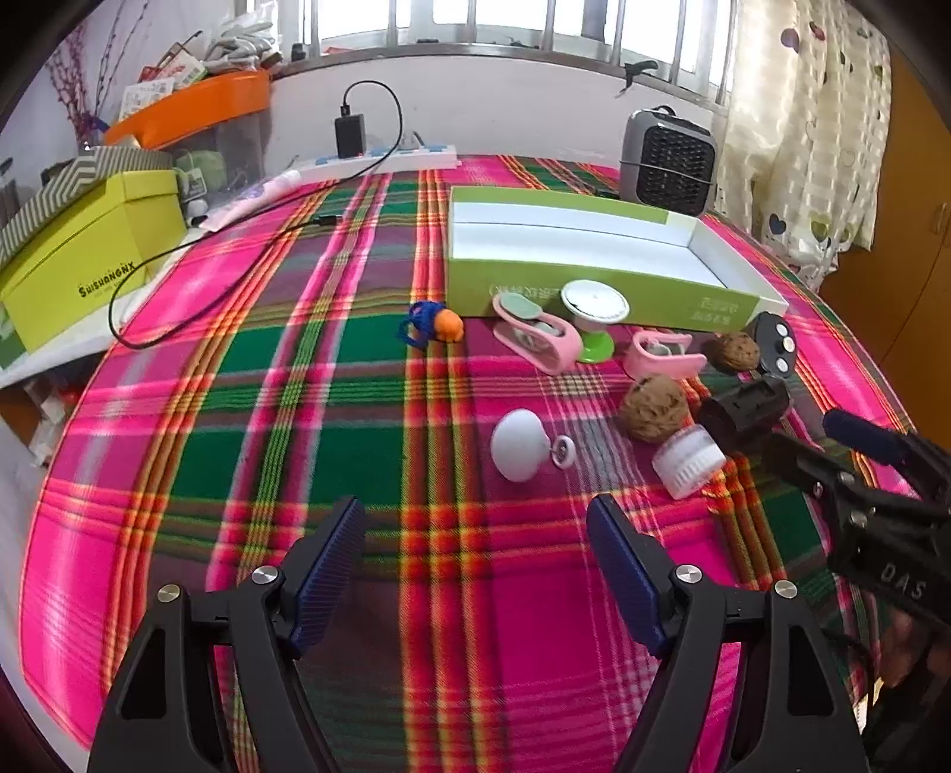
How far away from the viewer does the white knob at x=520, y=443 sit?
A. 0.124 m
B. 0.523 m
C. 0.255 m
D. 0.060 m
A
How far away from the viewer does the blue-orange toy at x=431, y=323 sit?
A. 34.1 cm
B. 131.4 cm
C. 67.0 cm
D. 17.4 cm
D
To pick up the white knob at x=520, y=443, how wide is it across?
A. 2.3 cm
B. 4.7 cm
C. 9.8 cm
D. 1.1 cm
A
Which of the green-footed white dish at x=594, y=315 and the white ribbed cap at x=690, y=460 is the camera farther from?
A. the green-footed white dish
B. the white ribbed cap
A
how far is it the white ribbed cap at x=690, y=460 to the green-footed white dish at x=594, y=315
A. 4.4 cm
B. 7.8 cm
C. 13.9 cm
B
